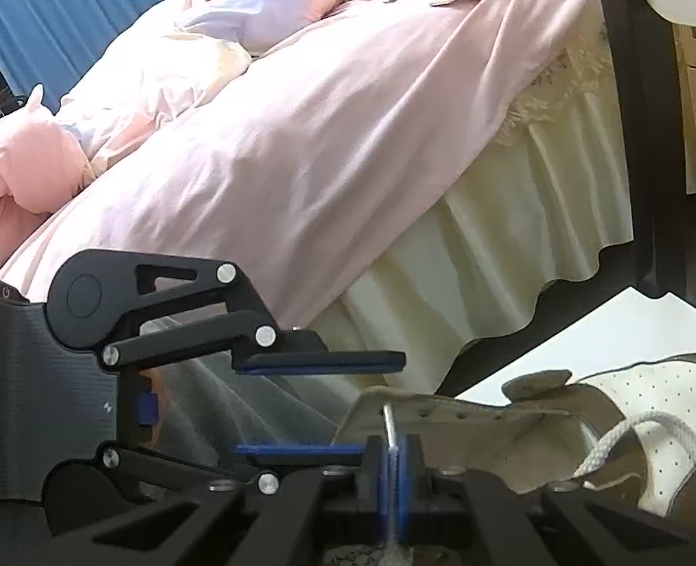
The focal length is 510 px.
[request] How much distance separates the camera from the point at [107, 416] (cm)? Roughly is fine.
[reply] 17cm
[request] What is the true 3D distance from the point at [134, 209] to the point at [114, 9] (cm)? Roughly is fine.
[reply] 276cm
[request] Camera-to-point at [134, 209] range (cm)? Roughly is fine.
[reply] 50cm
[request] Looking at this photo, would you say the point at [61, 254] is nearer to the camera than the point at [114, 9]? Write 1 for yes and 0 for no.
[reply] 1
[request] Depth to the point at [416, 50], please. In cm, please. Roughly is fine.
[reply] 52cm
[request] Does the point at [50, 42] sit beyond the 130cm mark from the camera? Write 1 for yes and 0 for no.
[reply] 1
[request] For this image, determine the depth of the point at [635, 231]. In cm, please. Roughly is fine.
[reply] 30cm
[request] How distant is the point at [635, 231] from the point at [416, 50] (cm)? Roughly is fine.
[reply] 33cm
